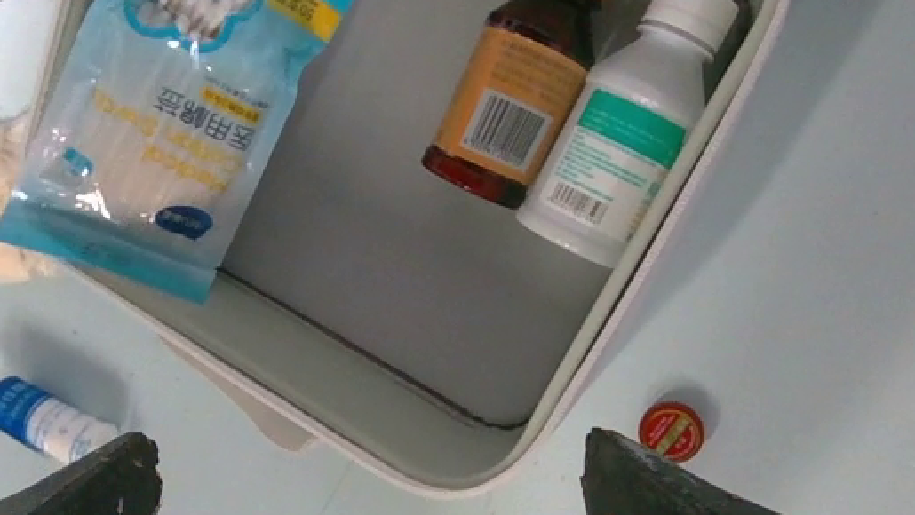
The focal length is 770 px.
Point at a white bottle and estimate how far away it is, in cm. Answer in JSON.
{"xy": [640, 105], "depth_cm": 26.4}
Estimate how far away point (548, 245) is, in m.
0.326
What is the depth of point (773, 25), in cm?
21.6
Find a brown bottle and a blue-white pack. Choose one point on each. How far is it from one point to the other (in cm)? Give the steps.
Brown bottle: pixel (535, 52), depth: about 27.5 cm
Blue-white pack: pixel (201, 34), depth: about 29.9 cm
Difference across the image: about 12.7 cm
Depth difference = 29.9 - 27.5 = 2.4 cm
Distance = sqrt(difference across the image^2 + depth difference^2) = sqrt(12.7^2 + 2.4^2) = 12.9 cm
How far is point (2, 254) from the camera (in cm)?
44.5
